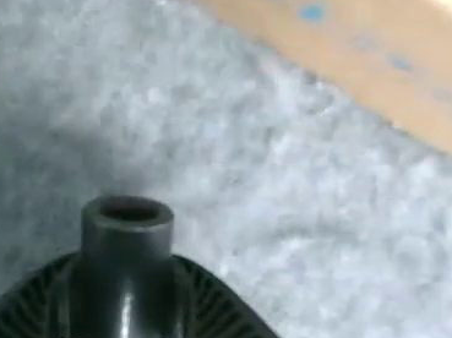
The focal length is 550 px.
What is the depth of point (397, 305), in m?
0.144
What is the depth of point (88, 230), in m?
0.108
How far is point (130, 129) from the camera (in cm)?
13.8
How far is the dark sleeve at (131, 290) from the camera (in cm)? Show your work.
Physical span ~ 2.3 cm
Edges: (67, 290), (178, 290)
Apparent span = 178 - 67 = 111 px
Distance = focal length * physical span / apparent span = 550 * 2.3 / 111 = 11.4 cm
